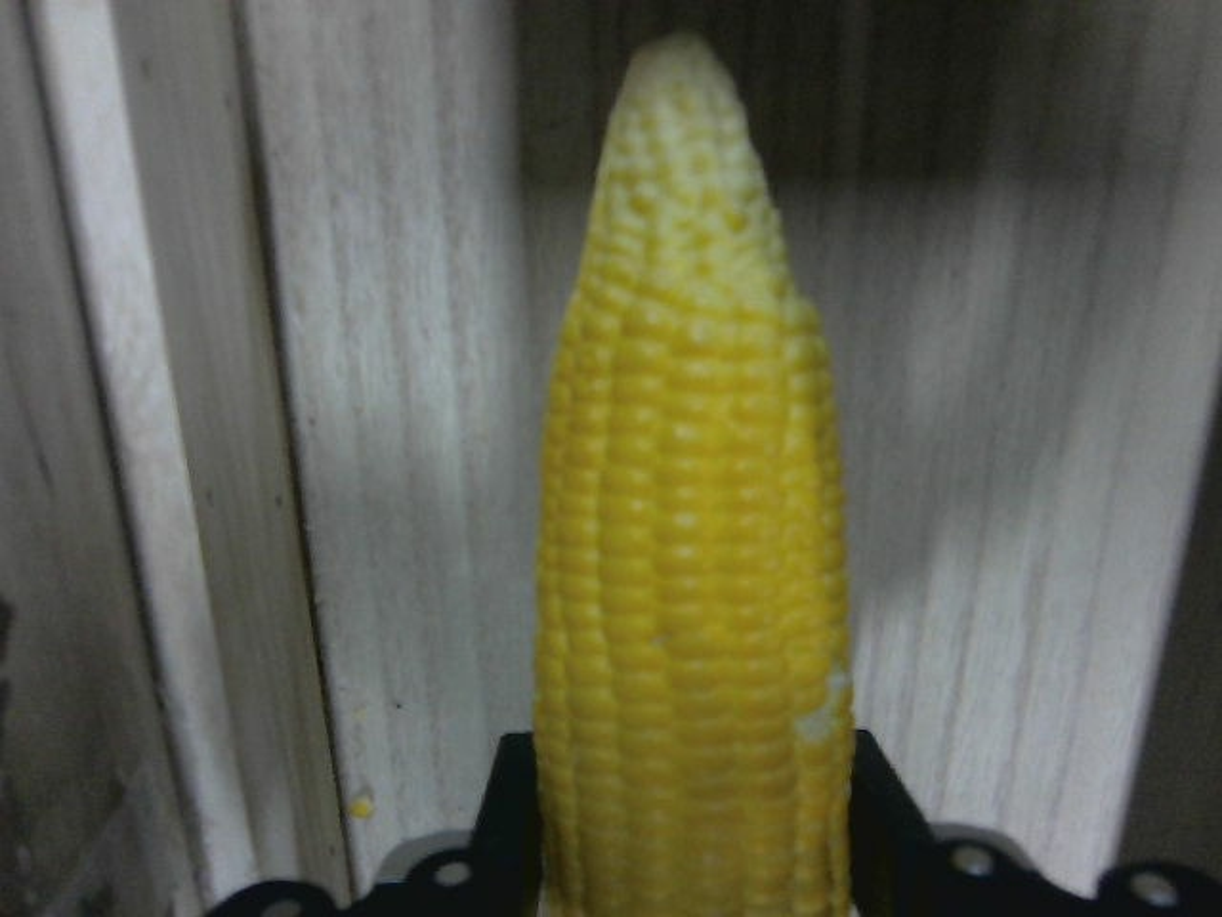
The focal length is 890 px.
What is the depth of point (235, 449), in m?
0.19
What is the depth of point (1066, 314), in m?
0.20
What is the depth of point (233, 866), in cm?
20.4
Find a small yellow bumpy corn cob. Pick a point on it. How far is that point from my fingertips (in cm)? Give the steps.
Where the fingertips would meet: pixel (684, 779), depth ≈ 16.0 cm
Small yellow bumpy corn cob: pixel (694, 711), depth ≈ 12.6 cm
Forward = object depth - fingertip depth = 12.6 - 16.0 = -3.4 cm
Right of the fingertips ≈ -0.1 cm
Down from the fingertips ≈ -2.2 cm
Straight-line distance = √(forward² + right² + down²) = √((-3.4)² + (-0.1)² + (-2.2)²) = 4.1 cm
